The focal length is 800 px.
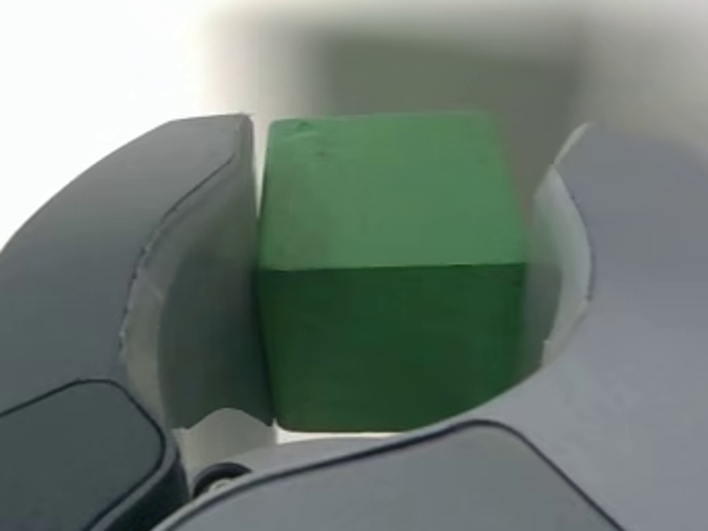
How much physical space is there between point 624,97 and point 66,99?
0.13 metres

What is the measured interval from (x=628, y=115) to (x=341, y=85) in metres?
0.07

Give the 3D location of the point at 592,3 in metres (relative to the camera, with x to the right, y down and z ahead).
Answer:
(0.049, -0.054, 0.168)

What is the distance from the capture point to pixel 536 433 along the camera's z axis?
0.213ft

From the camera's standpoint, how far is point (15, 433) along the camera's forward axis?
6.9cm

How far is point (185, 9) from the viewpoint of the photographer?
174 mm

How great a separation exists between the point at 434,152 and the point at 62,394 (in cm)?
7.5

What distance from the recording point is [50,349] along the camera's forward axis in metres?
0.08

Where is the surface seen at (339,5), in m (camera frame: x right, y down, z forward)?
(-0.003, -0.057, 0.172)

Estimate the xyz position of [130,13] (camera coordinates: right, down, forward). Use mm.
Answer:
(-51, -58, 175)

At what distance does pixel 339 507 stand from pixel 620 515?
0.02 m

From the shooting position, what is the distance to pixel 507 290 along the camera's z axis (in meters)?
0.11

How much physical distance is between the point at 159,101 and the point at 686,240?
5.49 inches

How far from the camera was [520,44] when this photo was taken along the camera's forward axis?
0.576ft

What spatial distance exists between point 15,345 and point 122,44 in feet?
0.40

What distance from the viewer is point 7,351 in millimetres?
77

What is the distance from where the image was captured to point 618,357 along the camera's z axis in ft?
0.23

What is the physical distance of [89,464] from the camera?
0.220 feet
